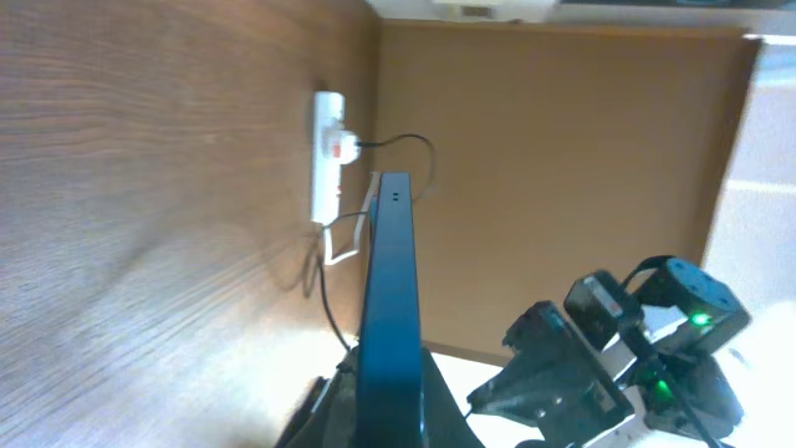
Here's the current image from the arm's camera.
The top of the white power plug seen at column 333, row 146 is 5.6 cm above the table.
